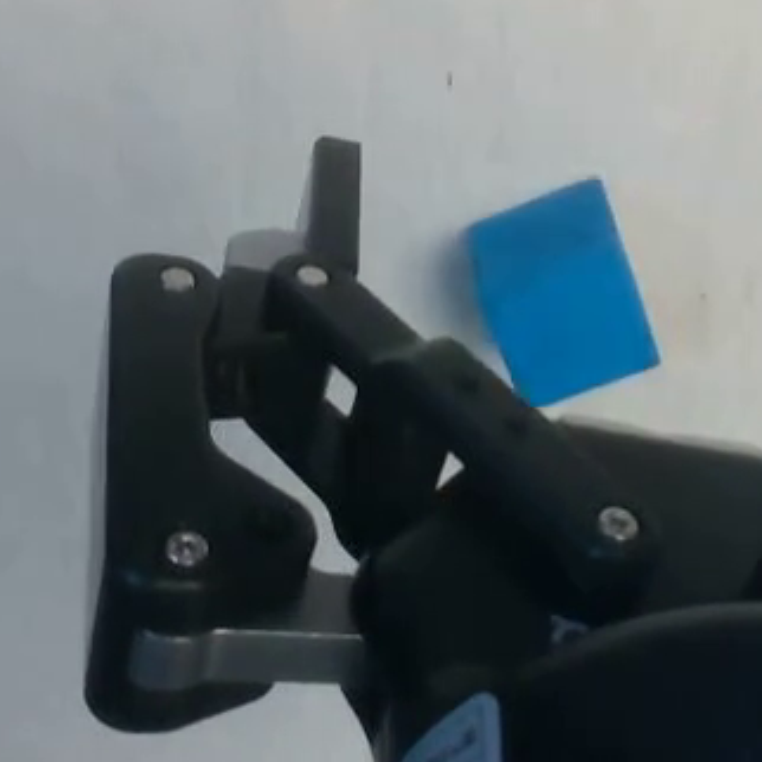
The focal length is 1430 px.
What gripper opening do I need for the blue cube at (x=559, y=292)?
a: 5.2 centimetres b: 7.9 centimetres
a
If you measured straight from the white cloth at (x=17, y=53) to the blue cube at (x=559, y=292) with a ruler, what would you get?
a: 19.1 centimetres b: 9.0 centimetres c: 4.2 centimetres d: 2.0 centimetres
a
depth from camera for the blue cube at (x=559, y=292)
a: 46.2 centimetres b: 151.1 centimetres c: 25.6 centimetres d: 83.6 centimetres
a
How far does the white cloth at (x=17, y=53) lie from the point of view of this shot?
a: 46.7 centimetres b: 23.1 centimetres
a
